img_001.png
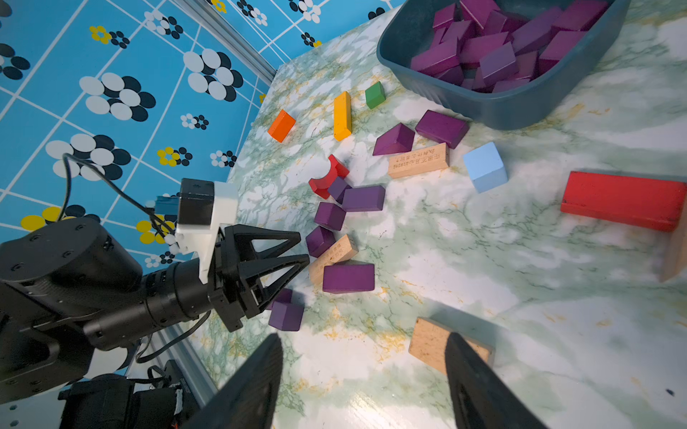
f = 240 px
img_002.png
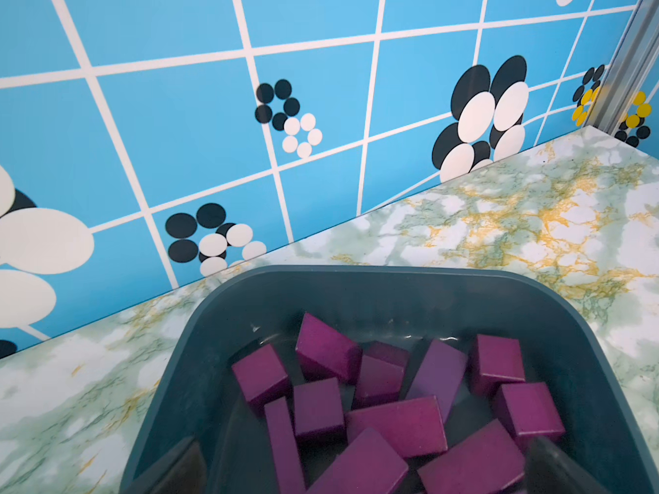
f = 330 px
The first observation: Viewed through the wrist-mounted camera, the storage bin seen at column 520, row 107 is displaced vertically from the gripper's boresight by 7 cm up.
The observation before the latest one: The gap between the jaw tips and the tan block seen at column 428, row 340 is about 13 cm.
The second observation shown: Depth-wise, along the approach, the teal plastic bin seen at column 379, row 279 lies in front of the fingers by 14 cm.
